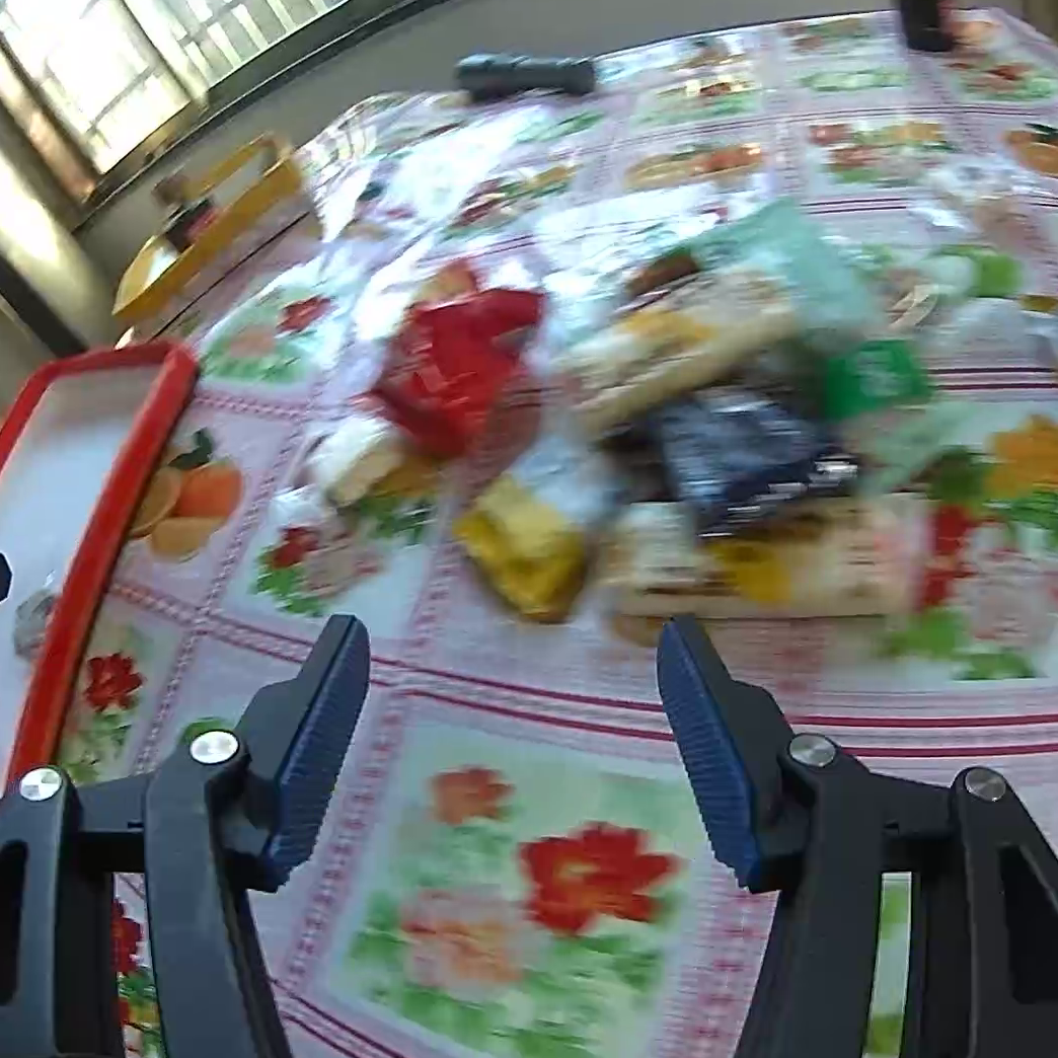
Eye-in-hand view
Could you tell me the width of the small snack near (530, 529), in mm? 52 millimetres
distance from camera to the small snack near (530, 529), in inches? 7.9 inches
